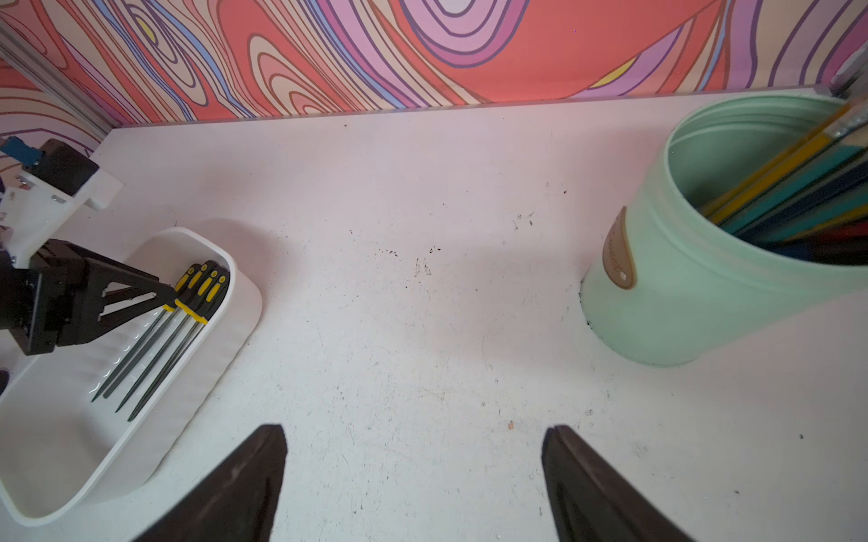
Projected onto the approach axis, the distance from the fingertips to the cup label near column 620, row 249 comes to 12.8 centimetres.
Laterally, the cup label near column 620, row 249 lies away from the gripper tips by 13.3 centimetres to the right.
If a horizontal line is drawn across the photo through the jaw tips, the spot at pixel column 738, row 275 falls above it.
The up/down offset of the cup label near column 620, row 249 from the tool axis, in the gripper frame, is 0.8 centimetres up.
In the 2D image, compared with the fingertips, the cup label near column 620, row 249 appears higher.
